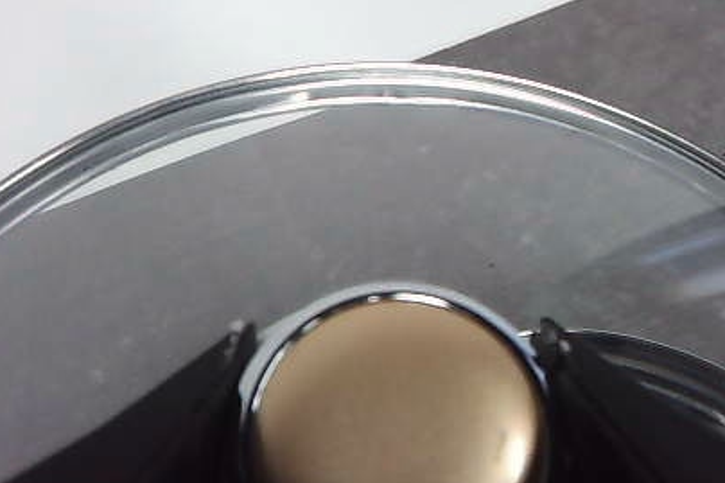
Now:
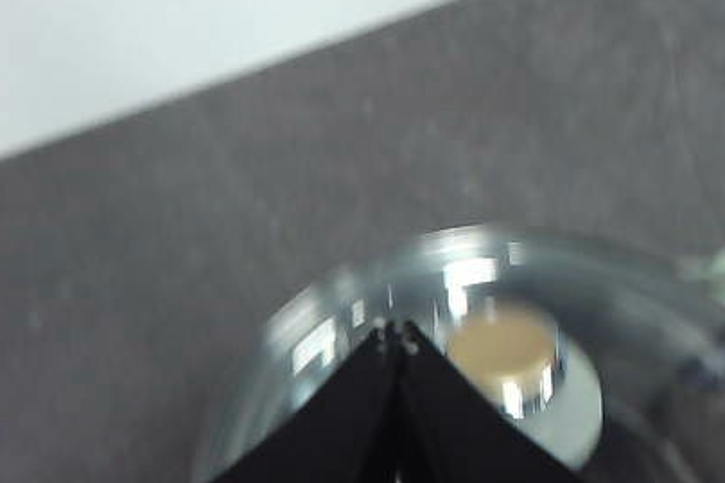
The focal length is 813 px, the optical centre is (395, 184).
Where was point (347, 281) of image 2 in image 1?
hidden
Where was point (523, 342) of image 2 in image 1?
hidden
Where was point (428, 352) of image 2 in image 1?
on the gripper
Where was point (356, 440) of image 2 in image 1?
on the gripper
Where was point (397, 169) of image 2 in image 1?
[455, 218]
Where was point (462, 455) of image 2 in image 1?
on the gripper
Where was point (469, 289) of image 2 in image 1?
hidden
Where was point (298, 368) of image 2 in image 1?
hidden
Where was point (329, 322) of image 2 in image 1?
hidden
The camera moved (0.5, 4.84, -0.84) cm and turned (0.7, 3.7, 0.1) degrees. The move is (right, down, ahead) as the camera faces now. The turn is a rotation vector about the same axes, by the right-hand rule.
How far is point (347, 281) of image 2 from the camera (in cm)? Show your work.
In image 1: hidden, so can't triangulate
Depth ≈ 40.0 cm
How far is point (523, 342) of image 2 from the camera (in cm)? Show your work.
In image 1: hidden, so can't triangulate
Depth ≈ 28.9 cm
